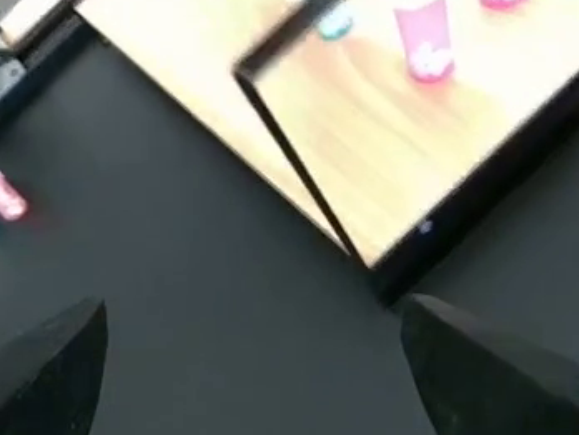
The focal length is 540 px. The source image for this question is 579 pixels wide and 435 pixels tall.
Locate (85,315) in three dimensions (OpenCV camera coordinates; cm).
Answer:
(-3.5, 1.7, 8.9)

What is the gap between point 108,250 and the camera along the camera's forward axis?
391 millimetres

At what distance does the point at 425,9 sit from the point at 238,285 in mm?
184

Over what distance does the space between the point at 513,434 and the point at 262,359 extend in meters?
0.240

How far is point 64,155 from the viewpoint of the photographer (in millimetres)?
465

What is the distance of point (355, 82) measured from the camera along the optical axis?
323mm

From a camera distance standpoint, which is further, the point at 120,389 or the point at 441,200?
the point at 120,389

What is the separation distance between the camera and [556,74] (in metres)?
0.282

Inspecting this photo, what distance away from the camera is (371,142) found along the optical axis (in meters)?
0.300

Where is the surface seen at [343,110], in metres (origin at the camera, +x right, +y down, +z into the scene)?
(0.029, -0.061, 0.317)

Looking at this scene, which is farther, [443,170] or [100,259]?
[100,259]

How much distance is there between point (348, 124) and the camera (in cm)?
31.1

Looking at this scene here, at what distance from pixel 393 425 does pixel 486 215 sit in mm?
120

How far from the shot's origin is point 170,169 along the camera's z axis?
0.407 meters

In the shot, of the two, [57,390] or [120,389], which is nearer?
[57,390]

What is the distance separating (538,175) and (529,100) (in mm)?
47

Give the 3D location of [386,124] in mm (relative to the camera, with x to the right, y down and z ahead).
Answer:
(51, -50, 302)

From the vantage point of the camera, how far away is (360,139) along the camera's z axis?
303 millimetres

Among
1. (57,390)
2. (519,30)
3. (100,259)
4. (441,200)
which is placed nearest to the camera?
(57,390)

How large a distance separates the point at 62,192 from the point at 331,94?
253mm

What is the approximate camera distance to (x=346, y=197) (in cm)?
28.9

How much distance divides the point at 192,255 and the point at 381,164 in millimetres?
144

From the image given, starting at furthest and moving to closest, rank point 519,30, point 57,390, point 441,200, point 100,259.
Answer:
point 100,259 > point 519,30 > point 441,200 > point 57,390
